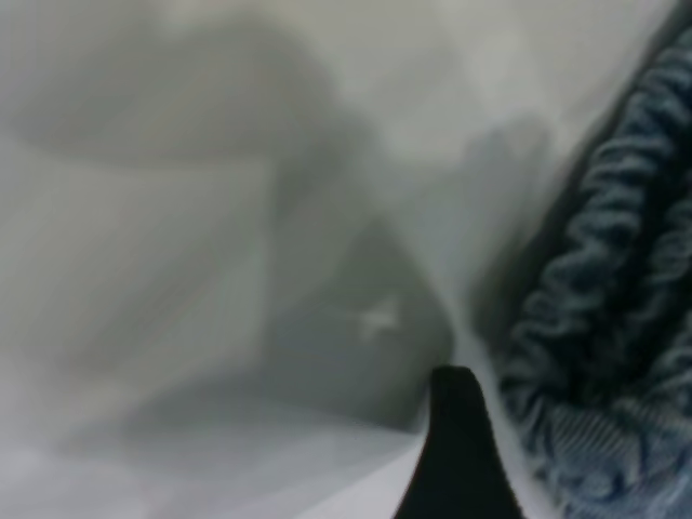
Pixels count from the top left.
What depth would a depth sensor at the camera report for the surface at <554, 382>? No need to be exact. Say it as you would aloud.
Eleven centimetres.

Check whether the surface at <196, 154> lies at a greater depth than the surface at <543, 248>. Return a boolean.
False

the depth at the surface at <591, 202>? No need to be exact. Say it as you would aloud.
Eleven centimetres.

